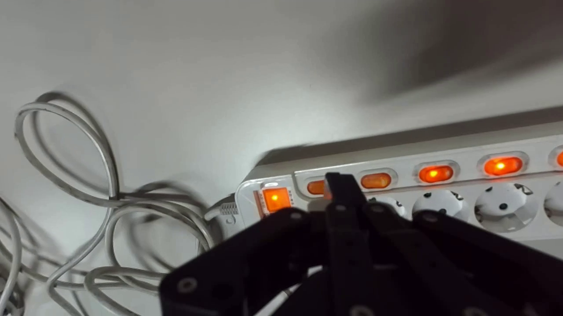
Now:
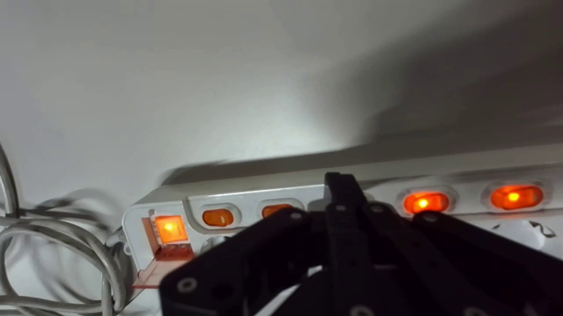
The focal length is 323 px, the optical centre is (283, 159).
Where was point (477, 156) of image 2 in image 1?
[536, 128]
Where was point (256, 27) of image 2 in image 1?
[348, 30]
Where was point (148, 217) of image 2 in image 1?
[258, 190]
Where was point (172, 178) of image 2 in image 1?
[265, 159]
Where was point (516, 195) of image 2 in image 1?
out of view
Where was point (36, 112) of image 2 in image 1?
[143, 107]
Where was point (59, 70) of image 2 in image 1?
[167, 71]
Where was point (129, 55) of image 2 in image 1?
[233, 56]
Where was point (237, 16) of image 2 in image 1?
[332, 20]
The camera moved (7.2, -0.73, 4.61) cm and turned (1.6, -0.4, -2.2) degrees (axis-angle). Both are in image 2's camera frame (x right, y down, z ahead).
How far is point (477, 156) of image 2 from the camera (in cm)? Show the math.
Same point in image 1: (536, 128)
Lens distortion: small
Corrected for the turn = (536, 128) rotated by (-1.6, 0.4, 2.2) degrees = (540, 147)
Shift in x = 540 - 477 = 63 px
Pixels from centre = 540 - 283 = 257 px
Depth = (focal length * move right - pixels from centre * move ahead) / shift = (323 * 7.2 - 257 * 4.61) / 63 = (2325.6 - 1184.77) / 63 = 1140.83 / 63 = 18.1 cm
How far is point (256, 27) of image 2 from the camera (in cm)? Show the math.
Same point in image 1: (348, 30)
Lens distortion: small
Corrected for the turn = (348, 30) rotated by (-1.6, 0.4, 2.2) degrees = (354, 43)
Shift in x = 354 - 256 = 98 px
Pixels from centre = 354 - 283 = 71 px
Depth = (focal length * move right - pixels from centre * move ahead) / shift = (323 * 7.2 - 71 * 4.61) / 98 = (2325.6 - 327.31) / 98 = 1998.29 / 98 = 20.4 cm
